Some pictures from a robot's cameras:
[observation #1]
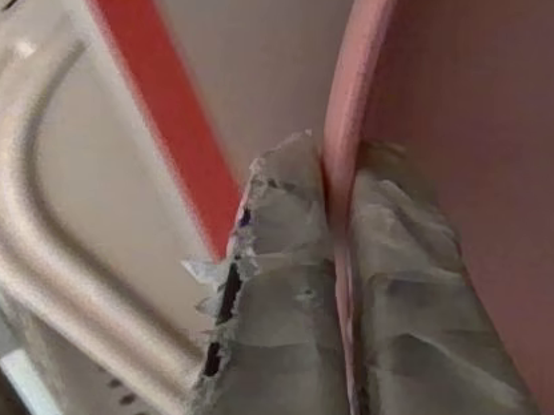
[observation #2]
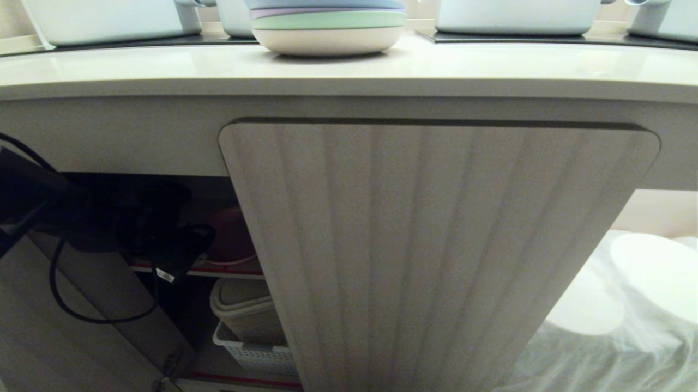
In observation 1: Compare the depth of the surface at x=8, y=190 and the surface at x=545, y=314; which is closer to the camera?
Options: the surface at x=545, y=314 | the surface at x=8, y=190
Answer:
the surface at x=545, y=314
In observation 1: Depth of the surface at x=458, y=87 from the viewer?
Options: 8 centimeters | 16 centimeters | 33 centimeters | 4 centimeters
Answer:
16 centimeters
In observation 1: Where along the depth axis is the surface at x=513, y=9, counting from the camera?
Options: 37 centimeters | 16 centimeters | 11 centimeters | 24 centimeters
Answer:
16 centimeters
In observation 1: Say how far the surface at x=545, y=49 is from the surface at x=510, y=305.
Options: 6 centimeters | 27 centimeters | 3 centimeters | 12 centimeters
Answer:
6 centimeters
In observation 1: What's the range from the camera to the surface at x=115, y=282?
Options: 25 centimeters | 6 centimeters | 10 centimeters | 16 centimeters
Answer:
25 centimeters
